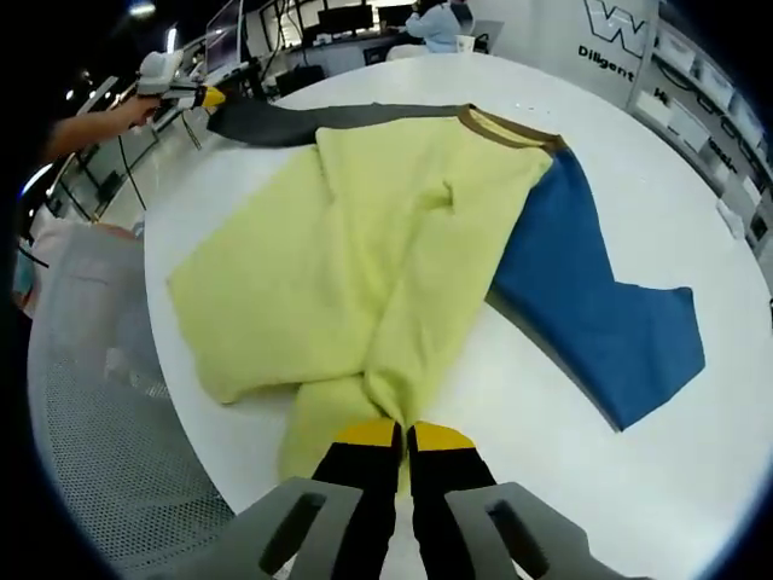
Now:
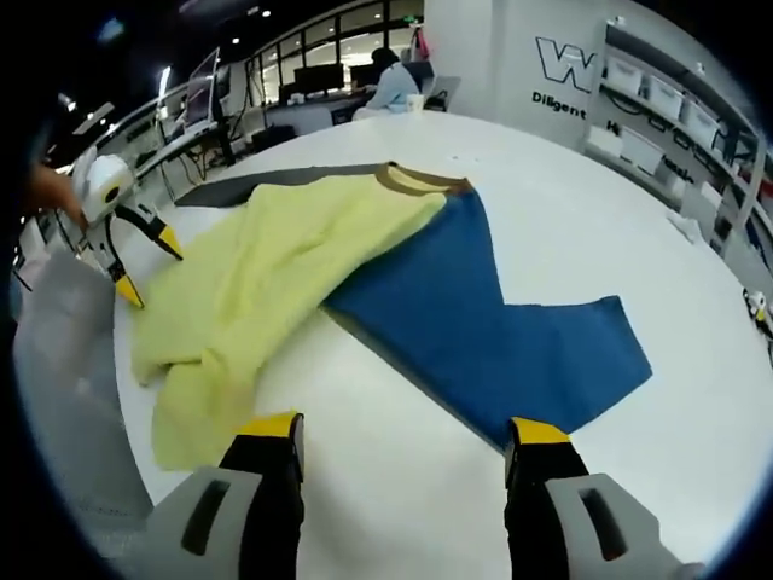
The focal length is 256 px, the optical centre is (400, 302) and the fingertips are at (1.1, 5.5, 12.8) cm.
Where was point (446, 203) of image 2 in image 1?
[551, 163]
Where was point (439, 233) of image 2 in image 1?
[549, 198]
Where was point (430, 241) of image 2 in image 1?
[544, 205]
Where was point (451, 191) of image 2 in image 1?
[546, 148]
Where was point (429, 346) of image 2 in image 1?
[564, 322]
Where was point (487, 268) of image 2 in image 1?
[596, 241]
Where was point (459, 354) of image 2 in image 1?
[587, 331]
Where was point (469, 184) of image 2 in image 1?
[563, 142]
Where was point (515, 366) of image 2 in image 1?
[624, 346]
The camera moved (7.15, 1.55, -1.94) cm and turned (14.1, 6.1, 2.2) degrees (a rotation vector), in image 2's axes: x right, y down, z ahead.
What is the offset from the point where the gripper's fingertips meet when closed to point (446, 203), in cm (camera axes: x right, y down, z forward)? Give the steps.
Match in image 1: (551, 163)
Lens distortion: too large to triangulate
Depth by eye ≈ 27.1 cm
Right of the camera ≈ 5.2 cm
Down from the camera ≈ -11.2 cm
Offset = (right, down, depth) - fingertips = (5.2, -11.2, 27.1) - (1.1, 5.5, 12.8) = (4.1, -16.7, 14.3) cm
Between the fingers? no
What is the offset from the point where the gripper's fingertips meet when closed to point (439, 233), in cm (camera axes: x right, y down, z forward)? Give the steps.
Match in image 1: (549, 198)
Lens distortion: too large to triangulate
Depth by eye ≈ 23.5 cm
Right of the camera ≈ 3.7 cm
Down from the camera ≈ -6.5 cm
Offset = (right, down, depth) - fingertips = (3.7, -6.5, 23.5) - (1.1, 5.5, 12.8) = (2.6, -12.0, 10.7) cm
Between the fingers? no
